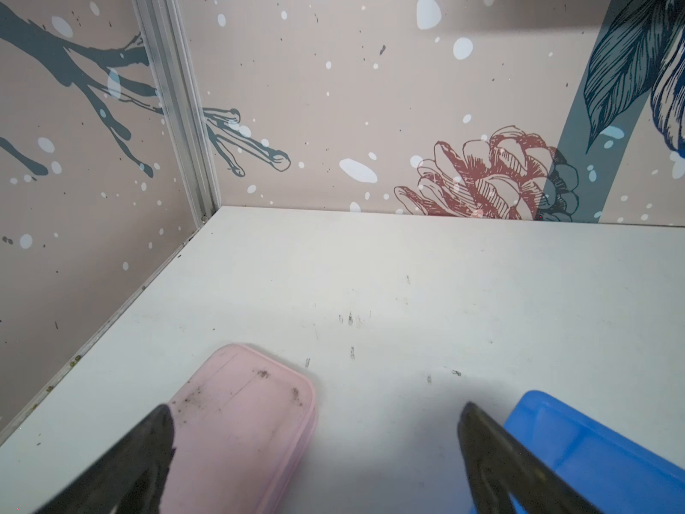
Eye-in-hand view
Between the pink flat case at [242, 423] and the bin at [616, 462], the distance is 193 mm.
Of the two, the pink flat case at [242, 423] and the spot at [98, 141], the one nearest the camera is the pink flat case at [242, 423].
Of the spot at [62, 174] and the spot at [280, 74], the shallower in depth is the spot at [62, 174].
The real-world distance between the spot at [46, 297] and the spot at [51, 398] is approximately 109 mm.
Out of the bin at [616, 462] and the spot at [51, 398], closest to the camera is the bin at [616, 462].
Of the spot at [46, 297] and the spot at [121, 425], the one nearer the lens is the spot at [121, 425].
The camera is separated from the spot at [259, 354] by 212 mm.
